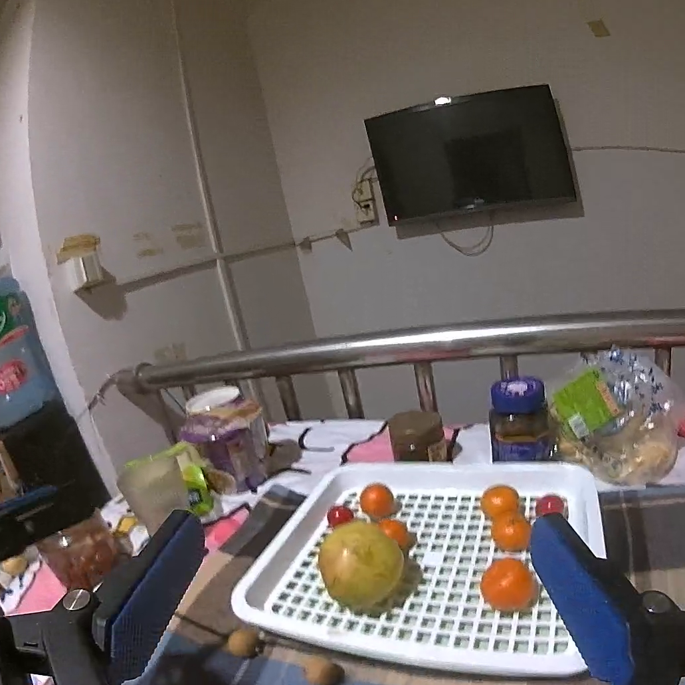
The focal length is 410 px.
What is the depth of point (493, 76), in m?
1.180
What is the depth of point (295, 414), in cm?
82.0
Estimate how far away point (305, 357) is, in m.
0.743
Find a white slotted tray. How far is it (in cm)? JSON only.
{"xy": [441, 624], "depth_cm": 29.4}
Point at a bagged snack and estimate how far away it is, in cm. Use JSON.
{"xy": [618, 412], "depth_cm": 39.2}
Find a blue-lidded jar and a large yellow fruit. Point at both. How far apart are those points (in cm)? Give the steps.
Blue-lidded jar: pixel (519, 424), depth ≈ 42.4 cm
Large yellow fruit: pixel (360, 562), depth ≈ 30.4 cm
Offset in the image plane ≈ 20.0 cm
Depth offset = 42.4 − 30.4 = 12.0 cm
Straight-line distance = √(offset in the image plane² + depth offset²) = √(20.0² + 12.0²) = 23.3 cm
